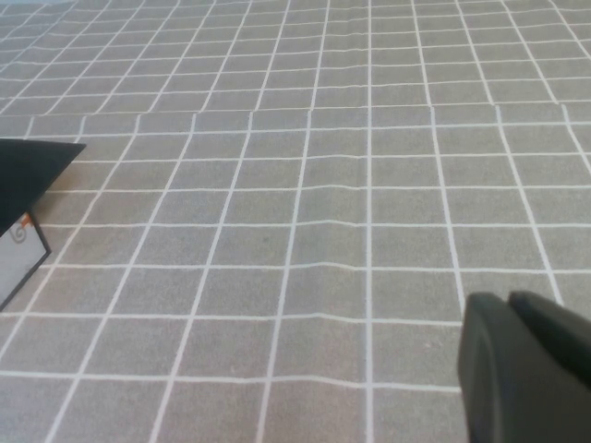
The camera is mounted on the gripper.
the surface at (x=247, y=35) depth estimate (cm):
63.8
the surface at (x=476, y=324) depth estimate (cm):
11.1
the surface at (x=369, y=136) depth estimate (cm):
44.4
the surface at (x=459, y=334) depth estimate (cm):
28.6
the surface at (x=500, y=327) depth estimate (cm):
9.8
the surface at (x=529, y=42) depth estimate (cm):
55.8
